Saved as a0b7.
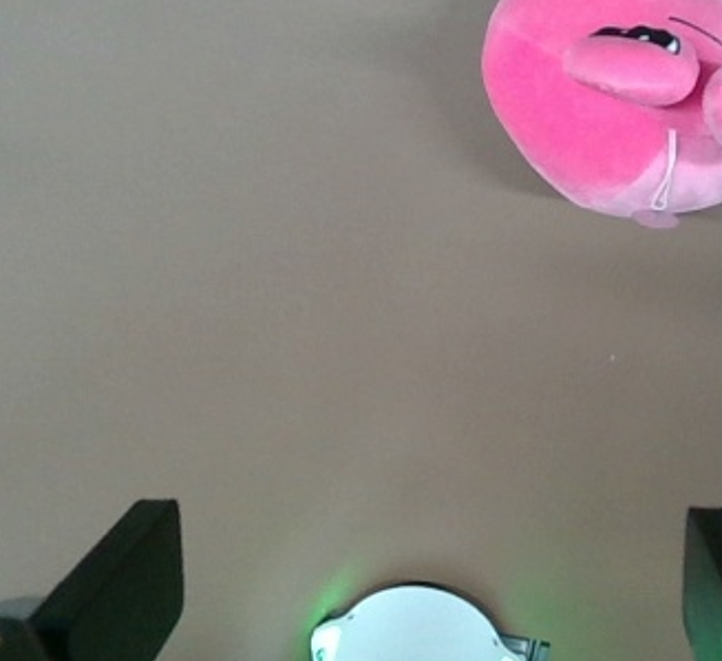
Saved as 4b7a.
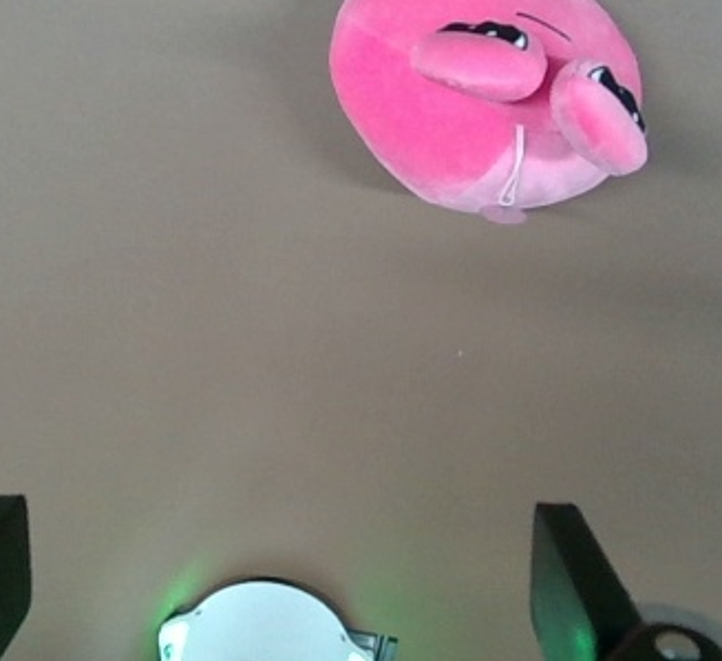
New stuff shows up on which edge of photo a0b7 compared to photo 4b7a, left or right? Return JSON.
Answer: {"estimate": "left"}
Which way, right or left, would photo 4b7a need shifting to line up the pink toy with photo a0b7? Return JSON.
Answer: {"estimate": "right"}
